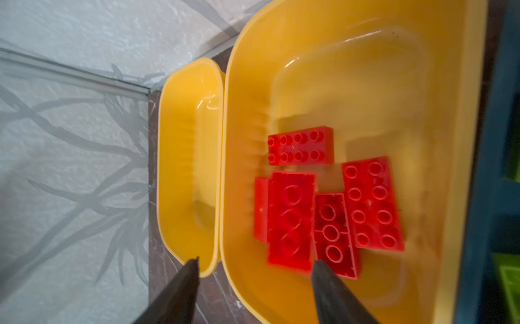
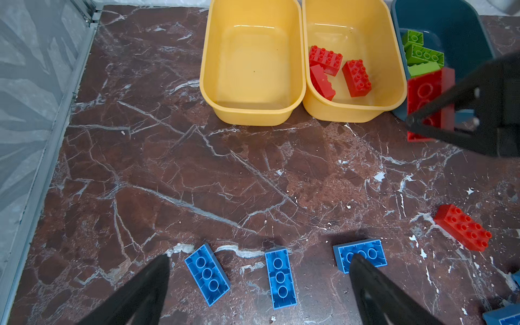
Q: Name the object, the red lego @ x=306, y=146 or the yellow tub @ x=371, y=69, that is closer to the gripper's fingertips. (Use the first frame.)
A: The red lego.
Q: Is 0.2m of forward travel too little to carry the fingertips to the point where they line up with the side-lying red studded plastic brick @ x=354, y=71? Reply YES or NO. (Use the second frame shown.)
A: YES.
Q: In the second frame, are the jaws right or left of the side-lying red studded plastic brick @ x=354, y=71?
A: Left.
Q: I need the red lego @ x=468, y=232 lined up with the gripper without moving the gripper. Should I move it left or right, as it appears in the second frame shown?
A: Left.
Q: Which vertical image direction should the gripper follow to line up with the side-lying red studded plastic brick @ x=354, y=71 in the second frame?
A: Up.
